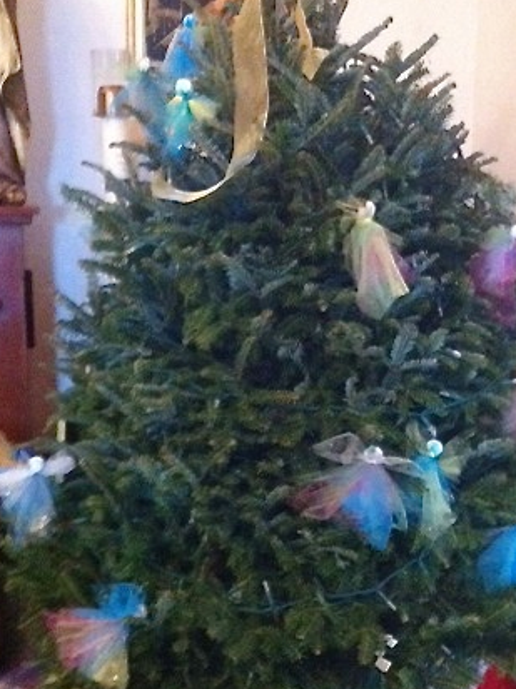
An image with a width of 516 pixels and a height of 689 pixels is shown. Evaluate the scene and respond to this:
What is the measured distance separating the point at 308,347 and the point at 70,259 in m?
1.02

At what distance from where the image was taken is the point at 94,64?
205 centimetres

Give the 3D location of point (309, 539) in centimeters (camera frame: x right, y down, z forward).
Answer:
(8, 29, 139)

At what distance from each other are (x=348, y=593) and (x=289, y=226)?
0.57 metres

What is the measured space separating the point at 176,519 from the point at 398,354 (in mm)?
418

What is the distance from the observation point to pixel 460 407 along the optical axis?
1489mm

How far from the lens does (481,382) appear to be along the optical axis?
151 cm

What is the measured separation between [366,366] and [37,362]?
109cm

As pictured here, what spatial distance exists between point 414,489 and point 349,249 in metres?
0.37

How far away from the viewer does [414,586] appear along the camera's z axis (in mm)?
1448

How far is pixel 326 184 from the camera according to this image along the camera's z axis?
1.48 metres

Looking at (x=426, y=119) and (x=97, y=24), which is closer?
(x=426, y=119)

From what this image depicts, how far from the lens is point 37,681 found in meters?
1.70

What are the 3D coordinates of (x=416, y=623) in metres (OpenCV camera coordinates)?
(0.24, 0.43, 1.45)

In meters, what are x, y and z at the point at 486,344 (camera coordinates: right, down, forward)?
(0.37, 0.00, 1.54)

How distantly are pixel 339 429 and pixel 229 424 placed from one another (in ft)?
0.54

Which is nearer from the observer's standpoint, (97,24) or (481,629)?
(481,629)

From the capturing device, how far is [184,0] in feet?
7.55

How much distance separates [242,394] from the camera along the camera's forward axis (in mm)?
1410

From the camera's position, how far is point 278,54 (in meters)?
1.50
